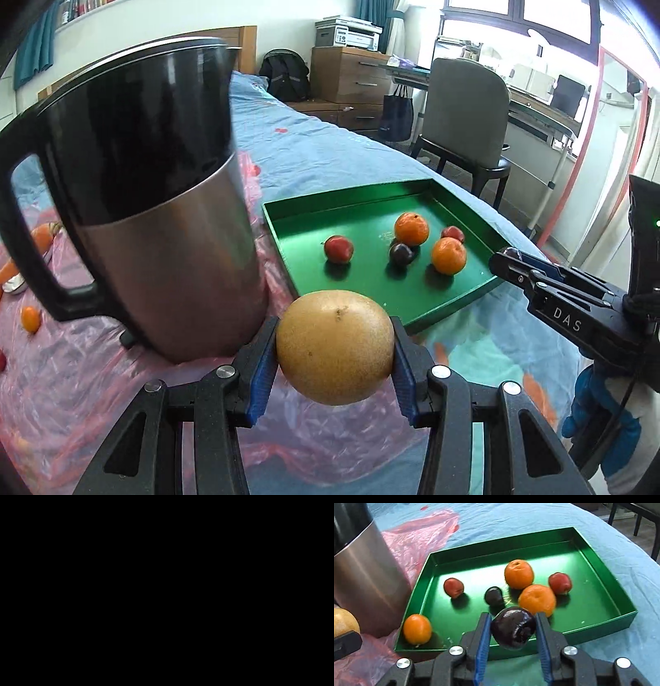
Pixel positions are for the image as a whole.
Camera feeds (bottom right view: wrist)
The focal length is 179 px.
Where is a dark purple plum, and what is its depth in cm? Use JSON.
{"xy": [513, 631], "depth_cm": 10.5}
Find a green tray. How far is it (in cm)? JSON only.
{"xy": [604, 607], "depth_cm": 21.6}
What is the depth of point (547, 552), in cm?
33.0
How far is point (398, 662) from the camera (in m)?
0.063
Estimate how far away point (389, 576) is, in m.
0.227
